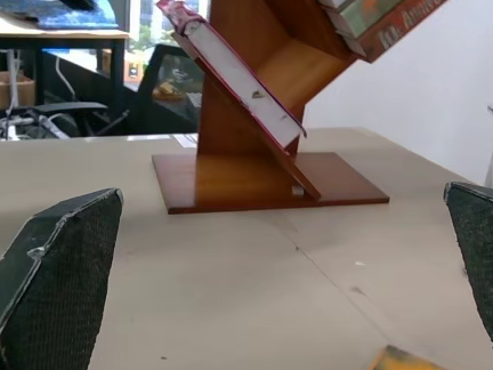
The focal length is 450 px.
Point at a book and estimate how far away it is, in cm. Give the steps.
Pixel: (229, 65)
Edge pixels: (219, 83), (242, 60)
Span in pixels = sqrt((242 - 219)^2 + (83 - 60)^2) = 33 px
True span ≈ 3.3 cm
Distance from the camera = focal length * true span / span in pixels = 450 * 3.3 / 33 = 45.0 cm
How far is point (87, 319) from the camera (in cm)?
8.1
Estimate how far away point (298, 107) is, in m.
0.546
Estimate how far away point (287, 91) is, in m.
0.569
